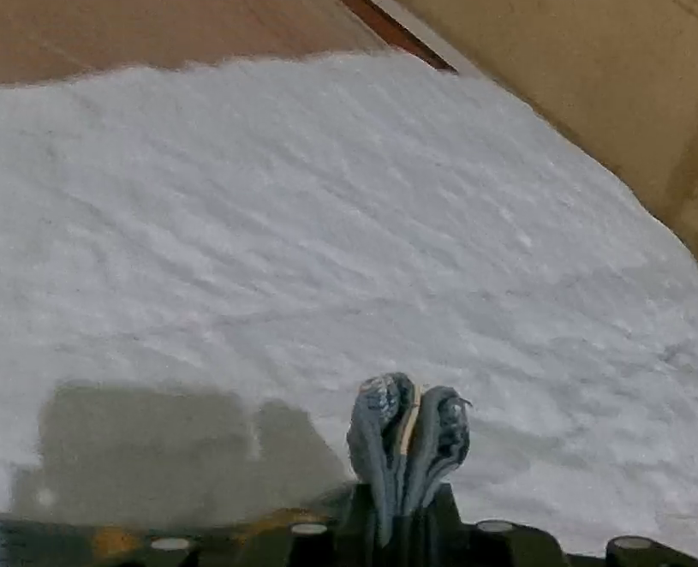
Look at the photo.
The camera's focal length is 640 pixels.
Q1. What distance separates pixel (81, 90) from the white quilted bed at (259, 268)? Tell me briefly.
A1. Roughly 25 centimetres in a straight line.

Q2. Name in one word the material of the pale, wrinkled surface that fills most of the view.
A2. Fabric

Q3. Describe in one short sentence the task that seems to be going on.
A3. A gripper is holding a folded piece of blue-grey fabric over a pale cloth.

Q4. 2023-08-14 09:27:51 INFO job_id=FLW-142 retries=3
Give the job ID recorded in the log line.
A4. FLW-142

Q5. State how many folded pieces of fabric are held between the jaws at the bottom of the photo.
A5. One piece

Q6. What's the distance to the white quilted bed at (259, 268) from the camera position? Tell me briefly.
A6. About 39 centimetres from the camera.

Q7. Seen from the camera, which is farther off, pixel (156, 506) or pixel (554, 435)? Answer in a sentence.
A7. The more distant is pixel (554, 435).

